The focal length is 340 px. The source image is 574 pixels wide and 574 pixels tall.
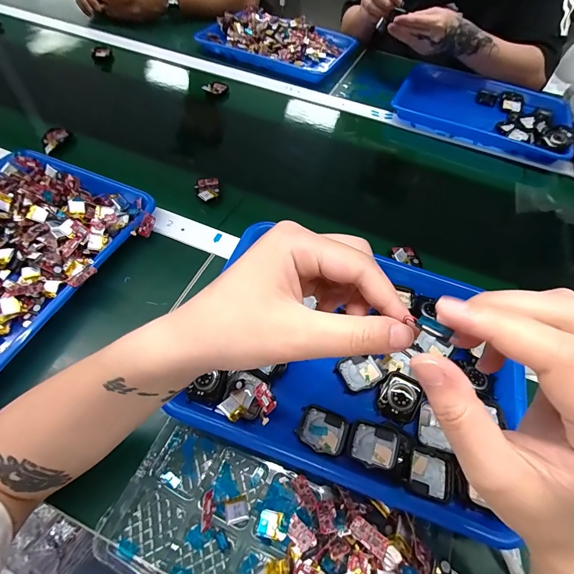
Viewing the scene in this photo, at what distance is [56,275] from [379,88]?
0.707 meters

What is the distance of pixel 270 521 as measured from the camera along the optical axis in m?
0.278

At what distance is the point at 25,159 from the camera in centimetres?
47.5

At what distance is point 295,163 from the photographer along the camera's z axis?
89.5 centimetres

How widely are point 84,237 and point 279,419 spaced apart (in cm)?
30.9

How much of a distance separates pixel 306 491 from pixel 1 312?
360 millimetres

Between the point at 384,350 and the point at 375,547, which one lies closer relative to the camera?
the point at 384,350

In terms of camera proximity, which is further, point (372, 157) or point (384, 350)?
point (372, 157)

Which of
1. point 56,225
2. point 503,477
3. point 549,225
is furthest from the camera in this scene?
point 549,225

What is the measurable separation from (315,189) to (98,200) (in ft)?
2.046

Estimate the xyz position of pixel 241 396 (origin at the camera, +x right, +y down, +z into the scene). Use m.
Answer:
(-0.043, 0.103, 0.319)

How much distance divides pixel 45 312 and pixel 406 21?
77.6 cm

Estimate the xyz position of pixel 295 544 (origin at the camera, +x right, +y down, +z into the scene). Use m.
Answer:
(0.006, 0.202, 0.266)

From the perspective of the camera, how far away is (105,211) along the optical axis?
1.374 ft

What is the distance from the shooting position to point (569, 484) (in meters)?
0.123

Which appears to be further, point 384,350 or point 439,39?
point 439,39

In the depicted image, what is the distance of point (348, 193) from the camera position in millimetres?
1006

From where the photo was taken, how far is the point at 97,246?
1.349 feet

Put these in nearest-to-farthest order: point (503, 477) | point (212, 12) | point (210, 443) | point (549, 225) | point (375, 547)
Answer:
point (503, 477) → point (375, 547) → point (210, 443) → point (212, 12) → point (549, 225)

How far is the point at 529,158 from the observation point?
607 mm

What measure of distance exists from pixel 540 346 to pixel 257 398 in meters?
0.245

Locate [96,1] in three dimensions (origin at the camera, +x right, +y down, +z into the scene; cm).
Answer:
(-47.3, -70.8, 83.8)

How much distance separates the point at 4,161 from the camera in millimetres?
486
